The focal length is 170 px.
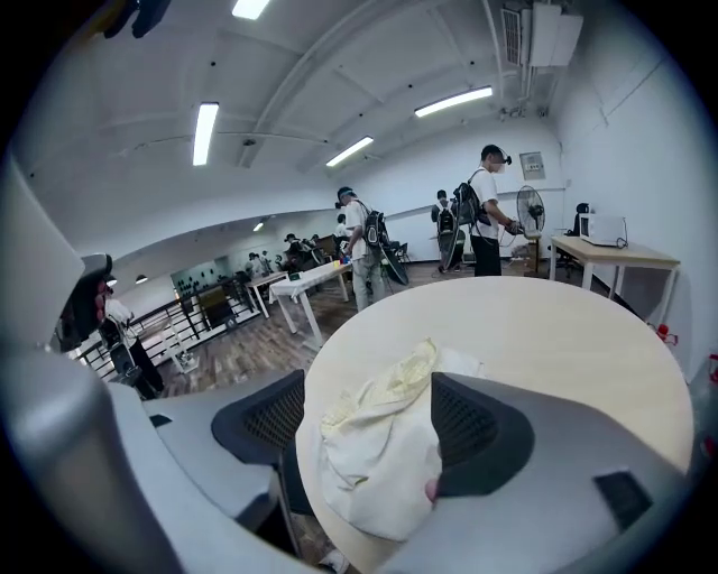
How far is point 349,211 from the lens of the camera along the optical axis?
170.8 cm

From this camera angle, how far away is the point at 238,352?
7.456ft

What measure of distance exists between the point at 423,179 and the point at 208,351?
247.85 inches

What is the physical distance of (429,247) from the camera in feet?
15.364

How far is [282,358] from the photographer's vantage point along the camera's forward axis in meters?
1.968

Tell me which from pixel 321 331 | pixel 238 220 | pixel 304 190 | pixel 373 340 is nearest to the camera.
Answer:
pixel 373 340

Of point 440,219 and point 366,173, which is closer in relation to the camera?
point 440,219

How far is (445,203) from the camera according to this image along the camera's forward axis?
304.7 centimetres

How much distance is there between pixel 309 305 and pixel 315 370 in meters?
1.499

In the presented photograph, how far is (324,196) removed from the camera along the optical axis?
529.5 centimetres

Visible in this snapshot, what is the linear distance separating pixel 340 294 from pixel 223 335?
2848mm

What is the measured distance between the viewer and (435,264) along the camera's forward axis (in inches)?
179.35

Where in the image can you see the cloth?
[387, 404]

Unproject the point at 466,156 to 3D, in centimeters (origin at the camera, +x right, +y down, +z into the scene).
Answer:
(248.8, -320.3, 294.5)

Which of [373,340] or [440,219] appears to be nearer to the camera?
[373,340]

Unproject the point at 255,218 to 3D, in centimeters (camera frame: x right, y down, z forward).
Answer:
(-276.3, -195.6, 381.6)

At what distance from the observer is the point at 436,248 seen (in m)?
4.539

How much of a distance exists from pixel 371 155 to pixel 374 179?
805 millimetres
